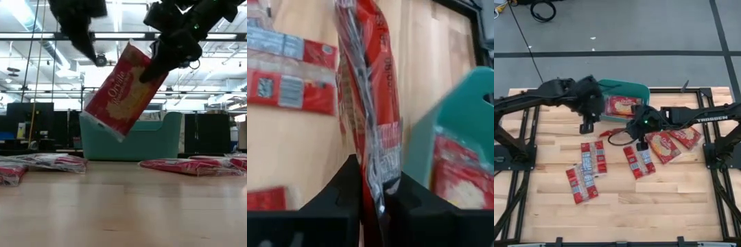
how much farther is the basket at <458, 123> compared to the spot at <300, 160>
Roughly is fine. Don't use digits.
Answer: ninety-nine millimetres
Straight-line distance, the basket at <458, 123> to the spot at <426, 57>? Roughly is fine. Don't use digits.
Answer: one hundred forty-two millimetres
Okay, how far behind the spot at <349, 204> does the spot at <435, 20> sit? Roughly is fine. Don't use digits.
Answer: four hundred fourteen millimetres
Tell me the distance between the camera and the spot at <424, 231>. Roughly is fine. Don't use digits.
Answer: fifty-one millimetres
